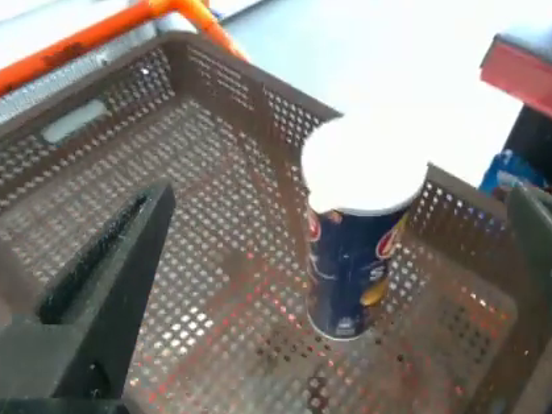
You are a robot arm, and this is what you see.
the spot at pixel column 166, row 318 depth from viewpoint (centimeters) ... 42.2
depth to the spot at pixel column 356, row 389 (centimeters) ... 37.5
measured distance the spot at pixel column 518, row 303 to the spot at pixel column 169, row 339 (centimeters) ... 32.7
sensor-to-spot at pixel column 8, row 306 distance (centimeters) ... 35.4
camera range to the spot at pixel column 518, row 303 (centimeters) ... 39.3
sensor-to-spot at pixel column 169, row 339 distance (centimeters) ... 41.2
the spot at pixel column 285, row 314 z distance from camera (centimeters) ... 41.9
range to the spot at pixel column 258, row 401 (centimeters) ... 37.9
